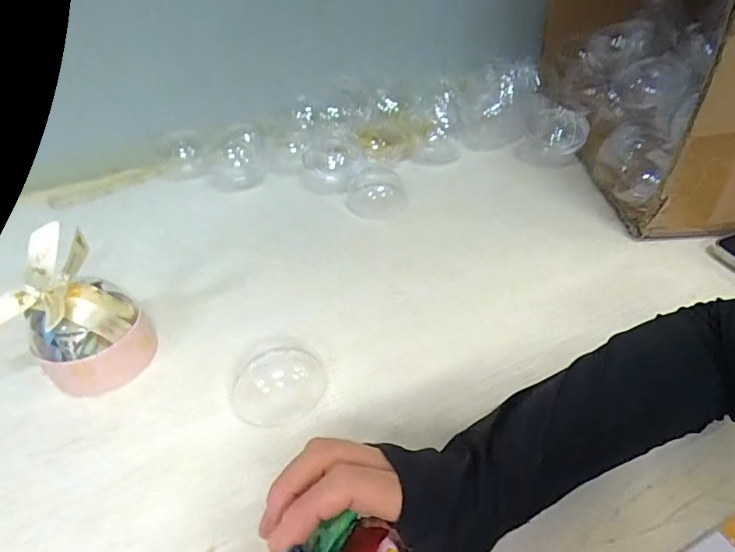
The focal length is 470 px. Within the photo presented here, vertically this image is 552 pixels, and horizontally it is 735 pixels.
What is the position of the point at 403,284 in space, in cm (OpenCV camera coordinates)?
(3.8, 0.9, 47.6)

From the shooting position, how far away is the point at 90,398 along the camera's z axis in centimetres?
40.1

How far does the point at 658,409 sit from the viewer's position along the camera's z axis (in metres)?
0.315

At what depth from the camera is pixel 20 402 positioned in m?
0.402

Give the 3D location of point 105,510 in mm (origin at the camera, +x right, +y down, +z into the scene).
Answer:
(-177, 159, 331)

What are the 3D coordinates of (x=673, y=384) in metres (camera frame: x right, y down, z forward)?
(0.216, 0.076, 0.317)

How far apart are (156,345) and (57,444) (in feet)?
0.335

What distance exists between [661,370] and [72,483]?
1.407 ft

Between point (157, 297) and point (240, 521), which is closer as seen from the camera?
point (240, 521)

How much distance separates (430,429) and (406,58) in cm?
58.4

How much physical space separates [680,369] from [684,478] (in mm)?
73

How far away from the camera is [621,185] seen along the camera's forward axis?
0.528 metres

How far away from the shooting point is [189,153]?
2.246 ft

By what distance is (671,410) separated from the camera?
314mm

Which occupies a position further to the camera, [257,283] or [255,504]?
[257,283]

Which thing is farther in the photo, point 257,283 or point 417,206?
point 417,206

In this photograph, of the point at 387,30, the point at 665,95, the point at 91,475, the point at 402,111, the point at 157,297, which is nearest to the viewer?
the point at 91,475

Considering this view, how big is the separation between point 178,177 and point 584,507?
0.625 metres

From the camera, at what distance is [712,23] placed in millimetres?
589

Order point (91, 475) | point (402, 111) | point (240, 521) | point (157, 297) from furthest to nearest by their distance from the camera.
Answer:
point (402, 111), point (157, 297), point (91, 475), point (240, 521)

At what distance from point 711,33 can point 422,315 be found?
0.559 metres

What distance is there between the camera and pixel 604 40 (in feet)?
2.144

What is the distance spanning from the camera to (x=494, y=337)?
419 millimetres
